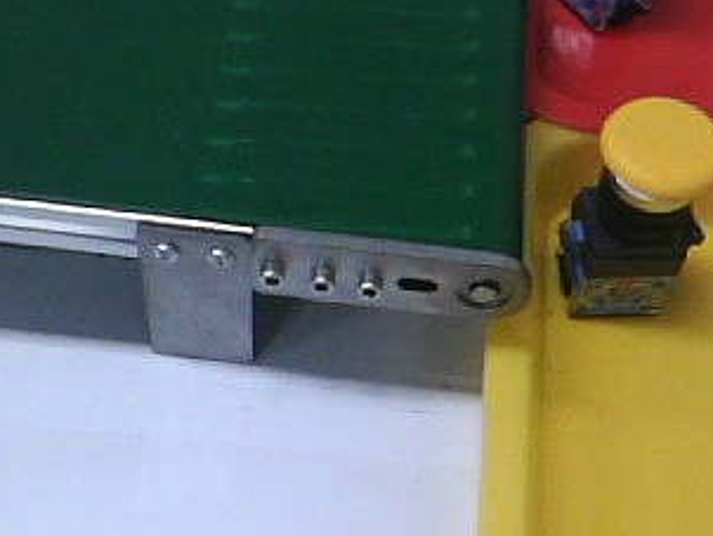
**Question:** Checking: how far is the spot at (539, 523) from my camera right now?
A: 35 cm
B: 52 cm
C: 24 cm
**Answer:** A

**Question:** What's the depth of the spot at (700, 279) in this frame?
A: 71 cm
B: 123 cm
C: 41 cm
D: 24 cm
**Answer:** C

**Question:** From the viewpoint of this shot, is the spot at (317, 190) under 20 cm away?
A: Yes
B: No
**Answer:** B

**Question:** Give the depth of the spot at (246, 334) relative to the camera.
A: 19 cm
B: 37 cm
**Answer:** B

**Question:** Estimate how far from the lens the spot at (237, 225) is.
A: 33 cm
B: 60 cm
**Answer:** A

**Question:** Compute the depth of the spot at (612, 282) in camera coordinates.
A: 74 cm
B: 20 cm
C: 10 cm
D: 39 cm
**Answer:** D

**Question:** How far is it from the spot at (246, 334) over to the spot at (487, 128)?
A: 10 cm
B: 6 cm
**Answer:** A

